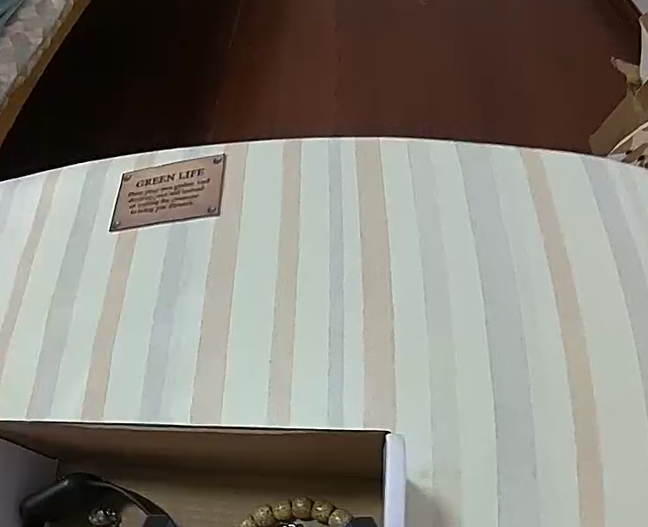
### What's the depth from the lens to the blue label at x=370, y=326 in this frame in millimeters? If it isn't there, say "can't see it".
can't see it

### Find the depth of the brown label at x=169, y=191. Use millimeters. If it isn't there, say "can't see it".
The camera is 323 mm from the brown label at x=169, y=191.

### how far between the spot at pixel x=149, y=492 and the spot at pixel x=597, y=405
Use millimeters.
Around 214 mm, point to point.

